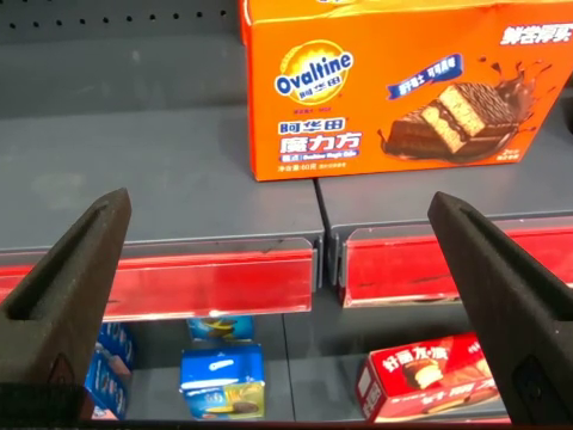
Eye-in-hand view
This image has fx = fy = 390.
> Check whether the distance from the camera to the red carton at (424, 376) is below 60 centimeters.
yes
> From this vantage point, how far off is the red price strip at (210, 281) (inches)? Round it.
Approximately 9 inches.
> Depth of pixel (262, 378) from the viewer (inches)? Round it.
Looks like 18 inches.
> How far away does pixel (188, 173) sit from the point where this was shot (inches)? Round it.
About 10 inches from the camera.
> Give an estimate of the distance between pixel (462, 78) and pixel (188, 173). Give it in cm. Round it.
approx 17 centimeters
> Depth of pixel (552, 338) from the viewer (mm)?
About 77 millimeters from the camera.
